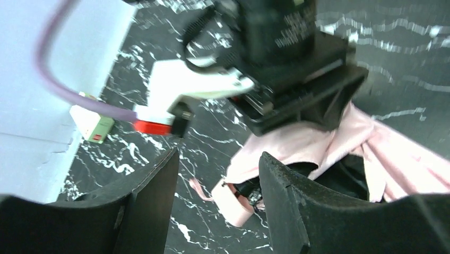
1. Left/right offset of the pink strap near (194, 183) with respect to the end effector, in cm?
left by 3.6 cm
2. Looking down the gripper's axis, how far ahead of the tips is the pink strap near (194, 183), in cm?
7.1 cm
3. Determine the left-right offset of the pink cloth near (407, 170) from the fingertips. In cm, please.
right by 16.7 cm
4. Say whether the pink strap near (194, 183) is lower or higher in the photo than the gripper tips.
lower
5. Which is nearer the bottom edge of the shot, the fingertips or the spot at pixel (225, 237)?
the spot at pixel (225, 237)
